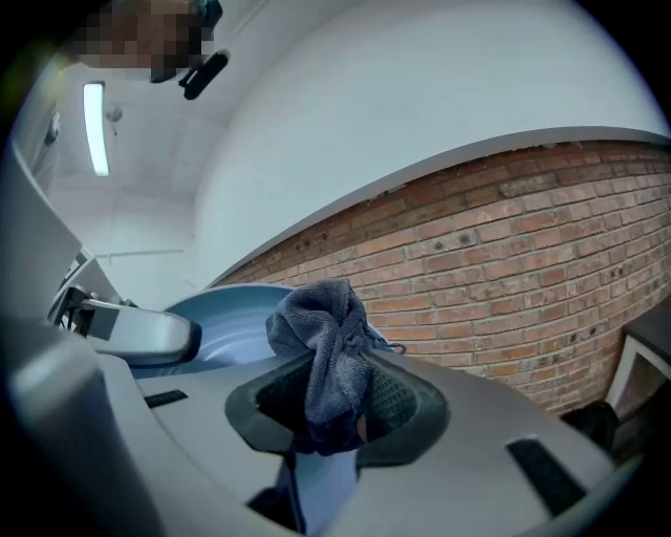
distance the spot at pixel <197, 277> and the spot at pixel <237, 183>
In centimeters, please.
Roughly 211.6 centimetres.
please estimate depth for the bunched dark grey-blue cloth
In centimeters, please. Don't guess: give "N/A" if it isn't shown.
Roughly 9.2 centimetres.
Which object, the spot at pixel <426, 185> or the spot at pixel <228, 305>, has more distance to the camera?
The spot at pixel <426, 185>.
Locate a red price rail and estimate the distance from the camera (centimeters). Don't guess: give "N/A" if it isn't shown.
N/A
